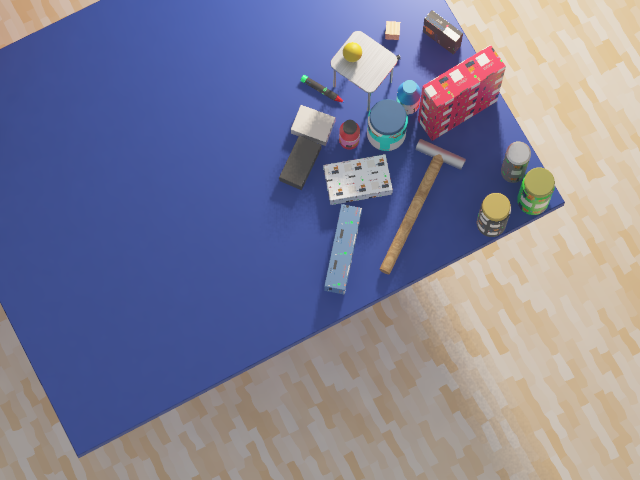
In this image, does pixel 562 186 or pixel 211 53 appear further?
pixel 562 186

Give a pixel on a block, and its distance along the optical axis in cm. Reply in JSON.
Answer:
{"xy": [392, 30], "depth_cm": 420.8}

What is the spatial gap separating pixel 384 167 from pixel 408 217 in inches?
4.81

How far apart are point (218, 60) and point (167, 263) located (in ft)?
1.577

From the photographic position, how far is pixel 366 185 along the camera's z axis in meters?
4.106

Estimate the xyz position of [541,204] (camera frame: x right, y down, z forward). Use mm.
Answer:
(474, -76, 4046)

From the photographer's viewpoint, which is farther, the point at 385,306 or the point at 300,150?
the point at 385,306

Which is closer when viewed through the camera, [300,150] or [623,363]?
[300,150]

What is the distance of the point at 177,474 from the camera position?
15.239 ft

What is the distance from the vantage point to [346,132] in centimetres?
408.4

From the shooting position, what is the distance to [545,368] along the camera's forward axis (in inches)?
185.60

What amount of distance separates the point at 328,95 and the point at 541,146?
0.884 metres

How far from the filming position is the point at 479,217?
4.048m

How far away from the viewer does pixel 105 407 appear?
4.012 meters

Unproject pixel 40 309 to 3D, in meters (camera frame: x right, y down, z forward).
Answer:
(-0.602, 0.150, 4.070)

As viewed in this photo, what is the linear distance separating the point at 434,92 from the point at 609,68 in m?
1.097

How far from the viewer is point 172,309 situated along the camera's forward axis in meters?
4.069

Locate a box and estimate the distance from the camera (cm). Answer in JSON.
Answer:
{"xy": [300, 162], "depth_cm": 412.8}

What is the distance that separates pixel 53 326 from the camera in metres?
4.060
